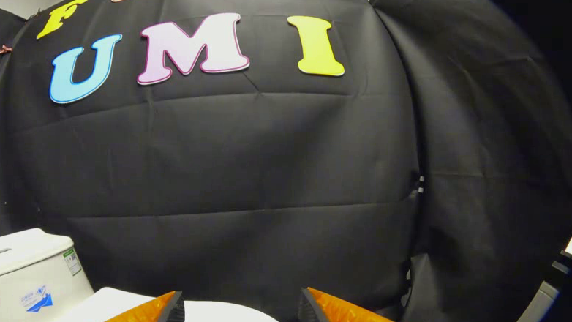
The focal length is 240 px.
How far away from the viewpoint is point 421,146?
776mm

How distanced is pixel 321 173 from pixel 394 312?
0.74 meters

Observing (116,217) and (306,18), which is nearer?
(116,217)

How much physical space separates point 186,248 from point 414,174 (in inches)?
31.92

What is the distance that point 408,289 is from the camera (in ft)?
2.55

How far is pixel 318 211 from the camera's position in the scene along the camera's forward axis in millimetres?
698

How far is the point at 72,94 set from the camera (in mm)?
550

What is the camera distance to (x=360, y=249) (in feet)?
2.38

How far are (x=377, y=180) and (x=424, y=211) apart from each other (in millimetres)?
237

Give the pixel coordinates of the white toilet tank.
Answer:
(12,279)

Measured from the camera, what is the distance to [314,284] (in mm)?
679

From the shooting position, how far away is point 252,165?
668 millimetres

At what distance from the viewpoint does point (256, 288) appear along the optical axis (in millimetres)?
634

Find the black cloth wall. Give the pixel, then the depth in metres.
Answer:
(220,178), 0.645 metres

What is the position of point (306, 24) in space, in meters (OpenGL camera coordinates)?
(0.105, 0.582, -0.752)

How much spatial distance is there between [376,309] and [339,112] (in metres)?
0.86

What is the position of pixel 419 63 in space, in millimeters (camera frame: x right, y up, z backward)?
(525, 441, -738)

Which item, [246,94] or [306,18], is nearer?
[246,94]

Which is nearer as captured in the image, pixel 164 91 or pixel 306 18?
pixel 164 91
